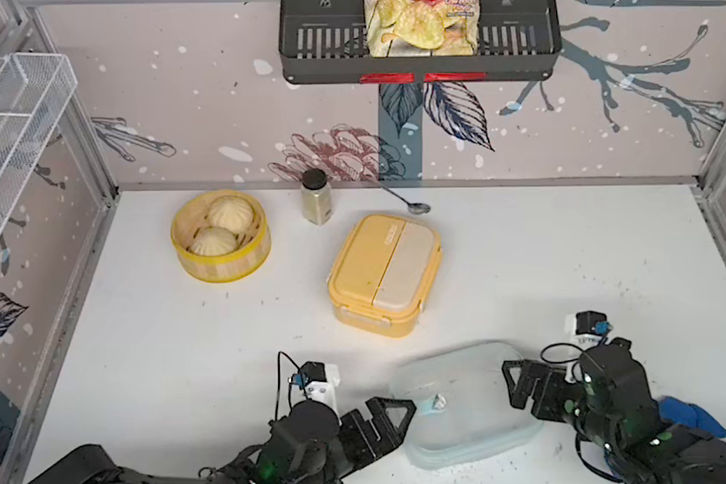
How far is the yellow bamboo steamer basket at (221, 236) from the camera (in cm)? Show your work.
Physical span ≈ 17.2 cm
Edge pixels: (221, 189), (221, 283)
Span in pixels = 283 - 189 = 94 px
Focal length ≈ 630 px
Distance = focal length * physical span / span in pixels = 630 * 17.2 / 94 = 115.3 cm
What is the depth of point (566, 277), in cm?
109.8
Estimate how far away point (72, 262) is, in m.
1.178
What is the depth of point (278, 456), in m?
0.669
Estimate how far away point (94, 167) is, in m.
1.209
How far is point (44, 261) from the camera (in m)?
1.159
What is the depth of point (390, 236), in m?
1.042
